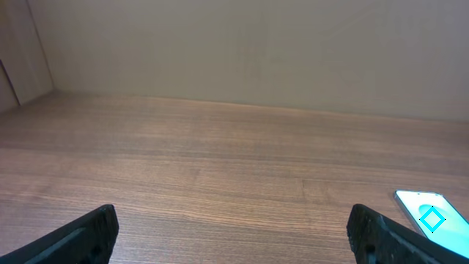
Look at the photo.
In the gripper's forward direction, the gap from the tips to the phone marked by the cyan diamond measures 16.1 centimetres.
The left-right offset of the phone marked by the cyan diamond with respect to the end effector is 26.4 centimetres to the right.
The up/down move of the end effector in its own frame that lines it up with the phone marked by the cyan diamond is 17.0 centimetres down.
